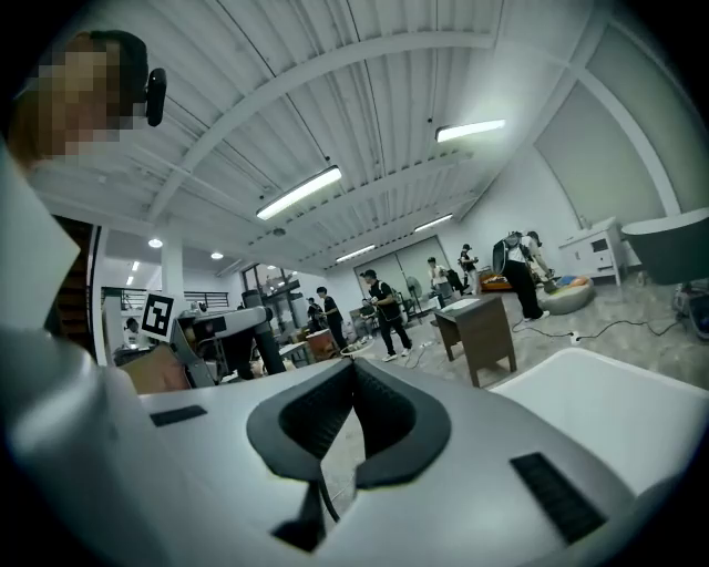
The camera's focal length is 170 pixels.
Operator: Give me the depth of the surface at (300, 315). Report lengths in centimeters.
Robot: About 493.7 cm.
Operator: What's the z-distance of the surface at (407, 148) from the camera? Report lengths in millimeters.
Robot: About 2000 mm.
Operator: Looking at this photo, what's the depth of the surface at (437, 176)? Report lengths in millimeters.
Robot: About 2853 mm.
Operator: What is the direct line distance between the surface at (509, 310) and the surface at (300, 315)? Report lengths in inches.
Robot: About 201.9 in.
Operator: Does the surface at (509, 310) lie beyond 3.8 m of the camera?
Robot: No.
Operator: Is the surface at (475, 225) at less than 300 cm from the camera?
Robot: No.
